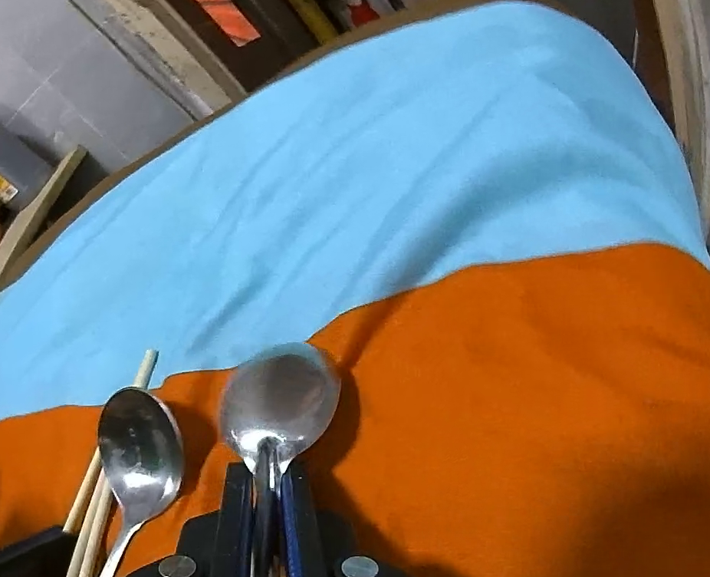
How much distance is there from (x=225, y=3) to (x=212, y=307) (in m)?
1.301

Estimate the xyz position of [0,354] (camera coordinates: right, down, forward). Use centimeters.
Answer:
(-23.4, 3.8, 24.8)

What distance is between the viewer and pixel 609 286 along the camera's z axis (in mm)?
113

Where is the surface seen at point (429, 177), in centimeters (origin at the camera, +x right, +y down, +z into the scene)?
(2.6, -3.7, 15.3)

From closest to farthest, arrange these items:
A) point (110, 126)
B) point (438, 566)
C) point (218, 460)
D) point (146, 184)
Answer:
point (438, 566), point (218, 460), point (146, 184), point (110, 126)

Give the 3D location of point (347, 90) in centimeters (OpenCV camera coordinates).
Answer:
(0.0, -8.9, 19.9)

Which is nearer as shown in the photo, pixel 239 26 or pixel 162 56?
pixel 162 56

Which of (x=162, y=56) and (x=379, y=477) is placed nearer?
(x=379, y=477)

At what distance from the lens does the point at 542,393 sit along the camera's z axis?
0.104 metres

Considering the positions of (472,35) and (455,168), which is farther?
(472,35)

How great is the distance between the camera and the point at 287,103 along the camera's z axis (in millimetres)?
212

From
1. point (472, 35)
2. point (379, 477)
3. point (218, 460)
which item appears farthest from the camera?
point (472, 35)

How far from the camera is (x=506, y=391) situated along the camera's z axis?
0.109m

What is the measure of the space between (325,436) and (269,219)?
9.4 centimetres

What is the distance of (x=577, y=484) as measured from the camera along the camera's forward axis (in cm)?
8.7

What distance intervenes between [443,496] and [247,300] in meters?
0.101

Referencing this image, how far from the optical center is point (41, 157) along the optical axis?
65.0cm

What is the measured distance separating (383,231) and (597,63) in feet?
0.393

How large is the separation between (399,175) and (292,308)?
2.32 inches

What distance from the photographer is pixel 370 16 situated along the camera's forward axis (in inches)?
53.39

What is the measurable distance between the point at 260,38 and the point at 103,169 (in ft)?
2.498

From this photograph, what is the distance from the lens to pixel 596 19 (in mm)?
812

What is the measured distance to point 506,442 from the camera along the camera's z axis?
101 mm
